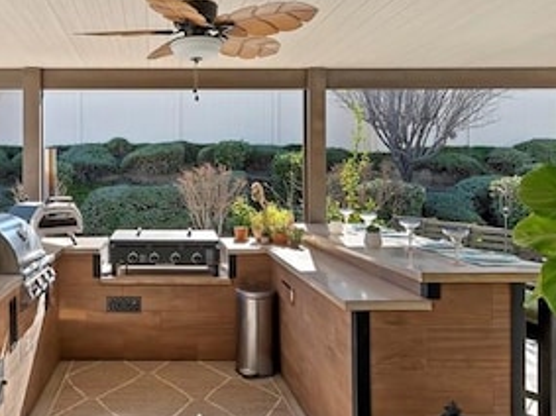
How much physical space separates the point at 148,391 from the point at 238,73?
3.37 m

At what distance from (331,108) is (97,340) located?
23.0 ft

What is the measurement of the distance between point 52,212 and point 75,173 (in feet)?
15.8

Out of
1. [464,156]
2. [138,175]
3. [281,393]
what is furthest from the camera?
[464,156]

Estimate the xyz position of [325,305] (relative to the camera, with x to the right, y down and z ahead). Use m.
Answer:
(0.22, 0.56, 2.98)

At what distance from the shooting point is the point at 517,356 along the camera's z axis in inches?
104

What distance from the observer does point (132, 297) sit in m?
4.03

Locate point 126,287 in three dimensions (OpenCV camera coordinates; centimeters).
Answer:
(-130, 68, 401)

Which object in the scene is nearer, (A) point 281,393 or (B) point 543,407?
(B) point 543,407

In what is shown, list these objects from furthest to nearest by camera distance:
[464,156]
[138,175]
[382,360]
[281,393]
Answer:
[464,156], [138,175], [281,393], [382,360]

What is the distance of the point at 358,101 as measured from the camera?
384 inches

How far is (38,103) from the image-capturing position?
4769mm

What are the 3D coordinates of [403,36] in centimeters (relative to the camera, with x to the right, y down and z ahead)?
(99, -147, 466)

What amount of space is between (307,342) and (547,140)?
9.08 meters

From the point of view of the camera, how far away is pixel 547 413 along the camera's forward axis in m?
2.85

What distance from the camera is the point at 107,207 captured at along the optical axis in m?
8.06

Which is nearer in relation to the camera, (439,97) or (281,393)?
(281,393)

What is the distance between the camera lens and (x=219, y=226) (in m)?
7.06

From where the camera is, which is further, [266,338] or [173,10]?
[266,338]

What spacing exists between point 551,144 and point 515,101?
3.34 feet

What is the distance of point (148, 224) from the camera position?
26.9ft

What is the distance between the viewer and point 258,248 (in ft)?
14.1

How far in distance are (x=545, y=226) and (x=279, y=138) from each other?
295 inches
